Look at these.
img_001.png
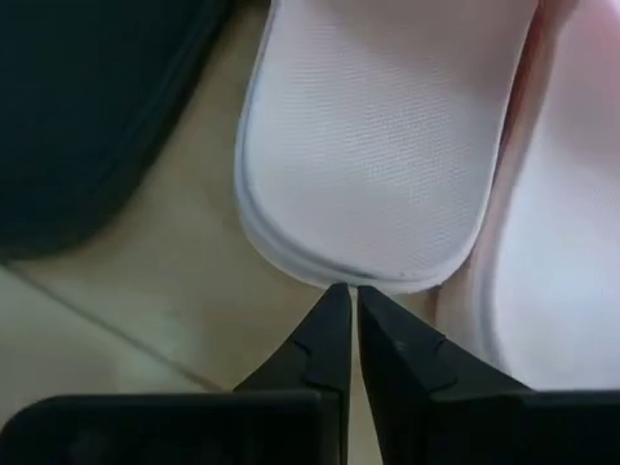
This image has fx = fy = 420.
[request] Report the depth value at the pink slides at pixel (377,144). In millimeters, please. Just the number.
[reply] 129
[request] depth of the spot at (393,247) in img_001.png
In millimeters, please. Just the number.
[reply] 122
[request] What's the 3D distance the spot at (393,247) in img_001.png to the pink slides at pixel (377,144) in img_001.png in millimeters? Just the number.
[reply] 32
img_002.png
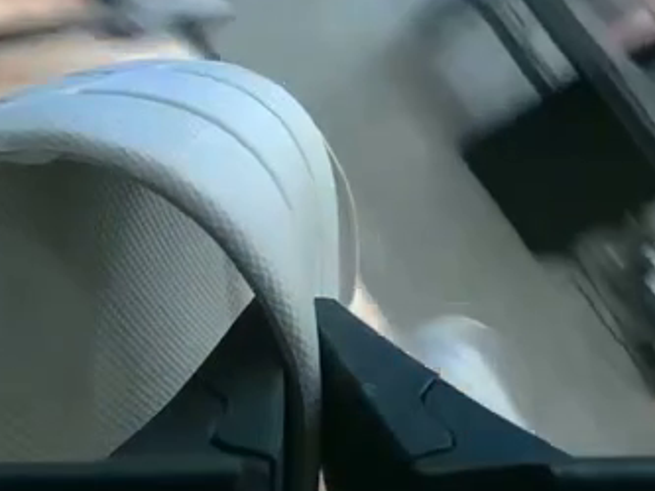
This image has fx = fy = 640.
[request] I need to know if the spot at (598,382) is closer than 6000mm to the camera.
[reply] yes
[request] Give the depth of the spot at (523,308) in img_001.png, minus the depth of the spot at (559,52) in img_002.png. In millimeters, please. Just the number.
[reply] -3152
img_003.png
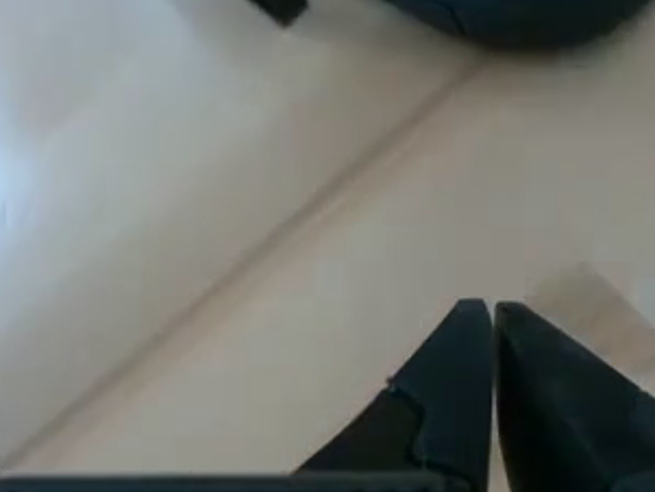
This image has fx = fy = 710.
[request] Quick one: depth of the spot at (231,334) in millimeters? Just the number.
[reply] 185
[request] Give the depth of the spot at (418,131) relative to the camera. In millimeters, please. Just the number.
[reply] 186
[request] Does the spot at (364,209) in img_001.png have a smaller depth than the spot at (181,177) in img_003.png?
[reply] yes
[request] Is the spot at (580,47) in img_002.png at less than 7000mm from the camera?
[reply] yes
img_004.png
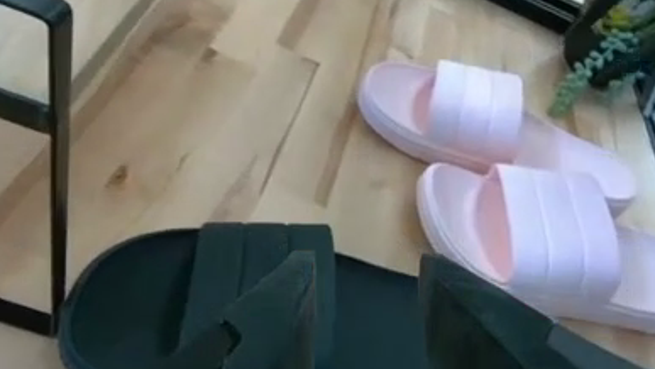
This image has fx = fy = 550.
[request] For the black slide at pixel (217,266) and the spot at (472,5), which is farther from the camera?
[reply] spot at (472,5)
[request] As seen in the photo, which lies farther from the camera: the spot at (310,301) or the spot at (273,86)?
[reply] spot at (273,86)
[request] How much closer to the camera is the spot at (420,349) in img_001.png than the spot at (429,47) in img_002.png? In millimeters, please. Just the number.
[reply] 3209
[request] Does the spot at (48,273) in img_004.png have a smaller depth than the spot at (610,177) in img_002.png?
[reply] yes
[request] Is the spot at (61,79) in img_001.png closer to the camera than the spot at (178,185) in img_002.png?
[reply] no
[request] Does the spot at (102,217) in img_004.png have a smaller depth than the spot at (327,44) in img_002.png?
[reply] yes
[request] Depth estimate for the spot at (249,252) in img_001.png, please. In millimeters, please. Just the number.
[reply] 135
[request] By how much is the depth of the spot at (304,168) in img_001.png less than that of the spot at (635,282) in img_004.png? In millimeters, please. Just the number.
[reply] 275
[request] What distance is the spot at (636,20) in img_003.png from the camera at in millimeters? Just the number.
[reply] 177
